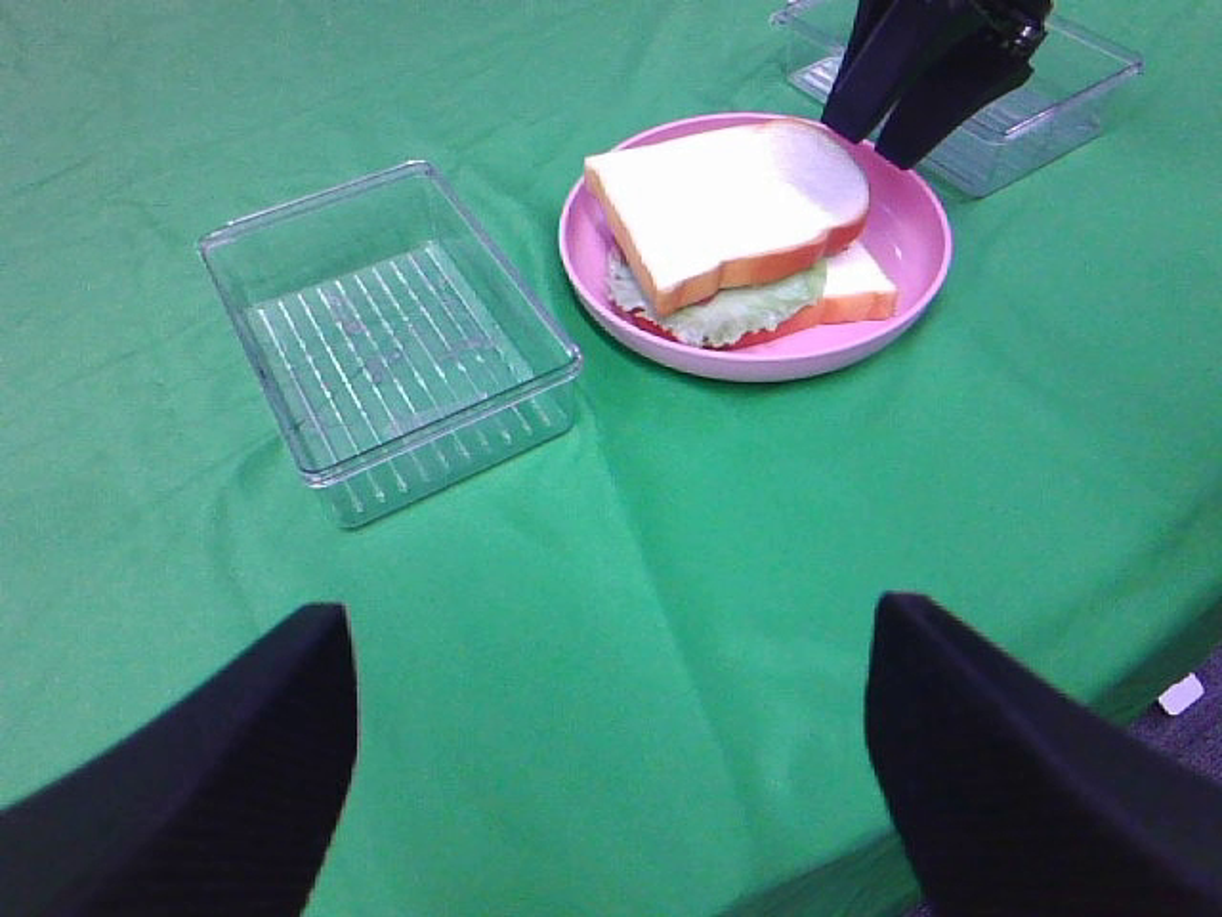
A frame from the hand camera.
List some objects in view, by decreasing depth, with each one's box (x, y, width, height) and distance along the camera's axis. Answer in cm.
pink plate: [559, 113, 394, 269], 52.7 cm
sandwich: [584, 118, 313, 230], 47.8 cm

